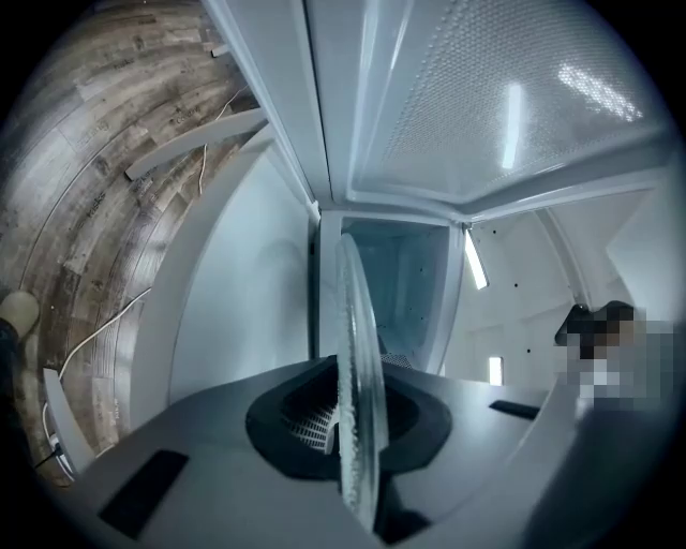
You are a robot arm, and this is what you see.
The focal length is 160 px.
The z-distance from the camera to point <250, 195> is 8.0 cm.
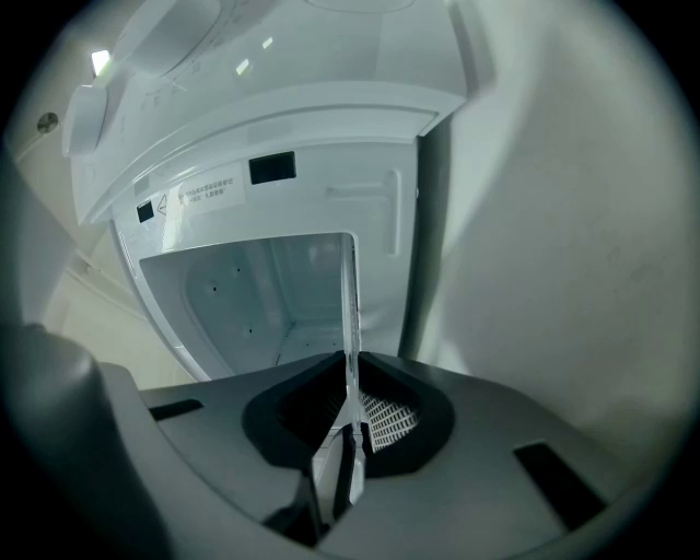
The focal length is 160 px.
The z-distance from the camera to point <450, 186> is 7.1 cm.
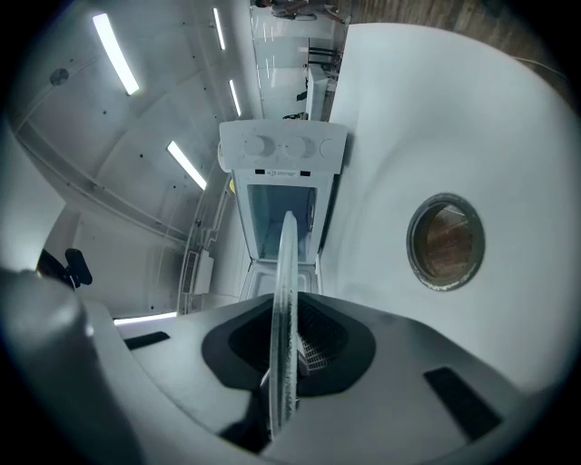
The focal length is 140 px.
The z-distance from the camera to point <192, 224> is 279.4 cm.
